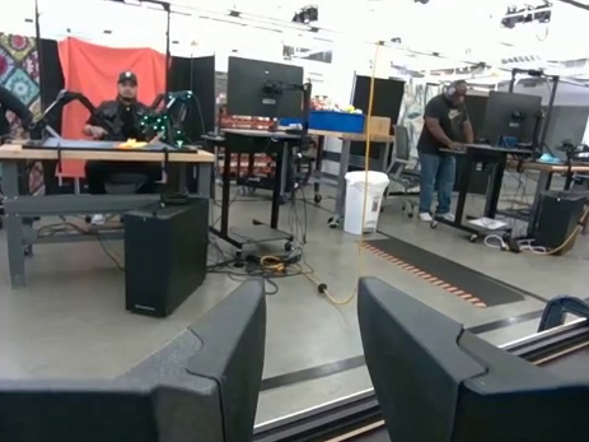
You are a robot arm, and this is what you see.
Q: If you measured straight from the spot at 281,176 to the spot at 358,121 with a ruler, what would you get?
a: 0.77 m b: 0.38 m c: 1.54 m d: 0.19 m
A: a
Q: For this image, is the camera closer to the spot at 318,217 or not, when compared with the spot at 122,187?
a: No b: Yes
A: a
Q: Which is nearer to the camera, would you say: the spot at 182,415 or the spot at 426,237?
a: the spot at 182,415 b: the spot at 426,237
A: a
Q: Say how far the spot at 573,218 is from the spot at 318,217.
a: 3.92 m b: 2.18 m
A: b
Q: From the camera, how far is the spot at 281,176?
a: 5.92 m b: 3.14 m c: 0.88 m d: 1.67 m
A: b
Q: is the camera less than 2 m away from the spot at 573,218
a: No b: Yes
A: a
